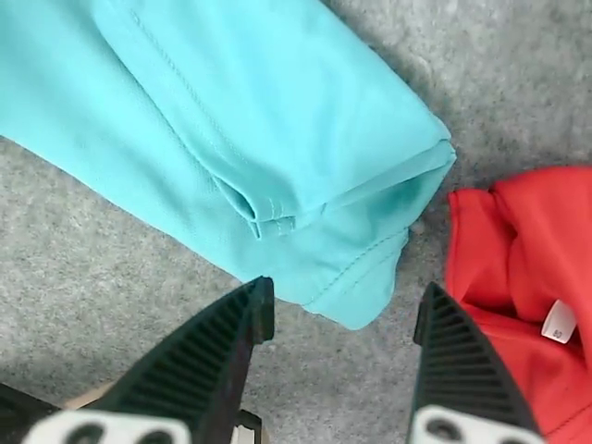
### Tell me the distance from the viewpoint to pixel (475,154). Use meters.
0.200 m.

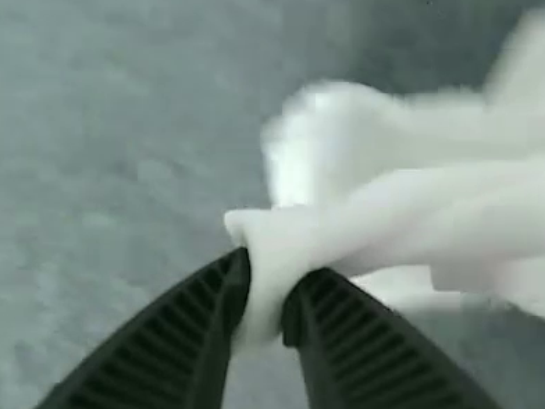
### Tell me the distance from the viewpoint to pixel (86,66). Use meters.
0.300 m.

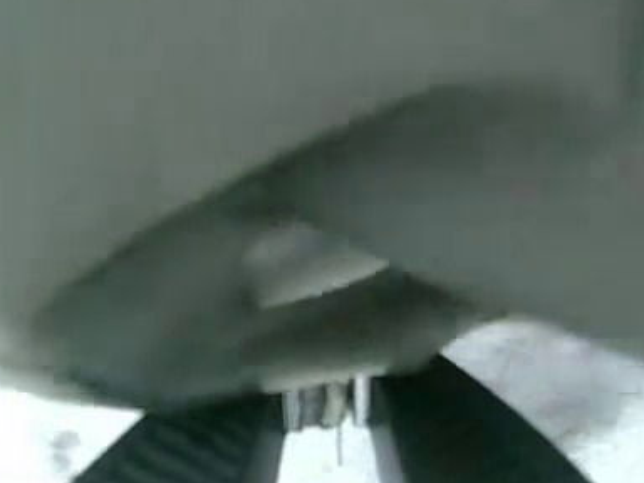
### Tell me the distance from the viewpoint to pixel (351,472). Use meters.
0.205 m.

